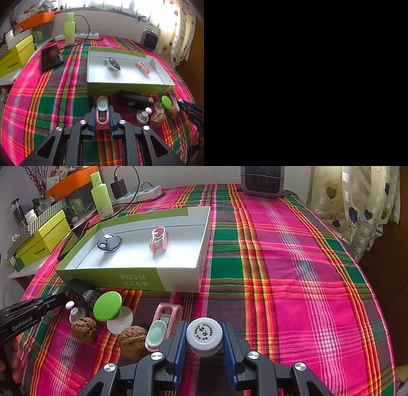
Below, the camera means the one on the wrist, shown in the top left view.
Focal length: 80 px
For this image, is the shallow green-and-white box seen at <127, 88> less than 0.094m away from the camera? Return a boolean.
false

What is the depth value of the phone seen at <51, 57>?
0.202m

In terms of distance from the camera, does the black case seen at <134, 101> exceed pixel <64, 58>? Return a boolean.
false

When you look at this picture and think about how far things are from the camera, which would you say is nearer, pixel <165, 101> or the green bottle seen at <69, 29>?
pixel <165, 101>

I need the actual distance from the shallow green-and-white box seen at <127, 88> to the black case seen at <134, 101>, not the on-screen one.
0.025m

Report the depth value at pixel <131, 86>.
0.132m

